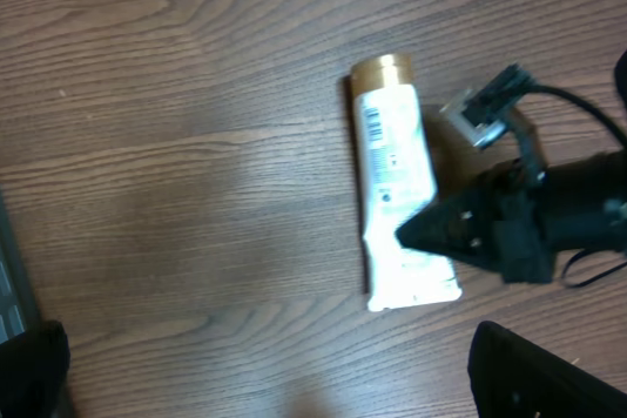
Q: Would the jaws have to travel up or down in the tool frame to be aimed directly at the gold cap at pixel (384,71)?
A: up
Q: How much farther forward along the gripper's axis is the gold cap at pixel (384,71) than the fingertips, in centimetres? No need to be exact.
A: 24
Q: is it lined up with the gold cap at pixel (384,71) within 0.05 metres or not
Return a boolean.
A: False
